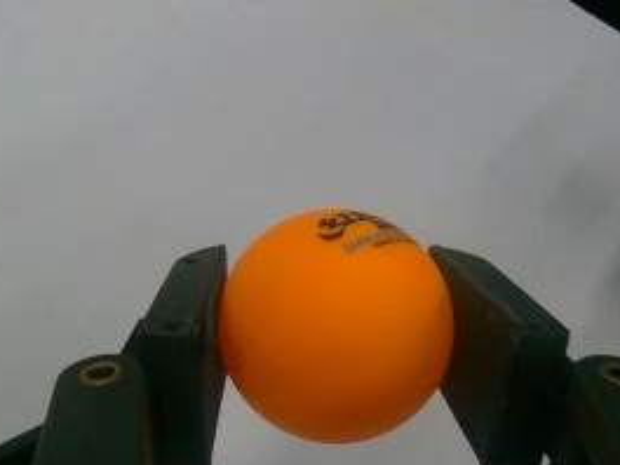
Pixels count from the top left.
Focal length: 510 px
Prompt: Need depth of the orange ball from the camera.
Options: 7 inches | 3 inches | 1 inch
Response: 3 inches

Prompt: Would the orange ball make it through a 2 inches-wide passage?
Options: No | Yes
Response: Yes

